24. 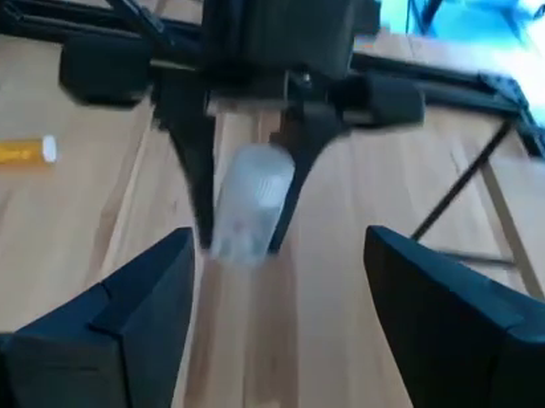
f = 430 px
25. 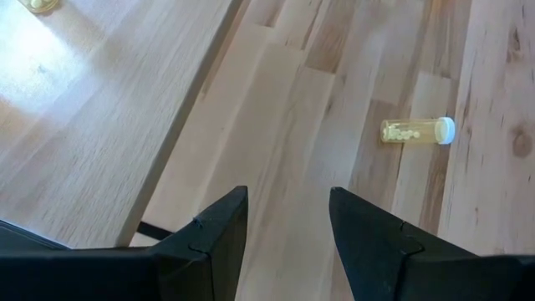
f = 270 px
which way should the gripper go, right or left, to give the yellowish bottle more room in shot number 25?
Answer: Left.
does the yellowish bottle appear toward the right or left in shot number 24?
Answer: Left.
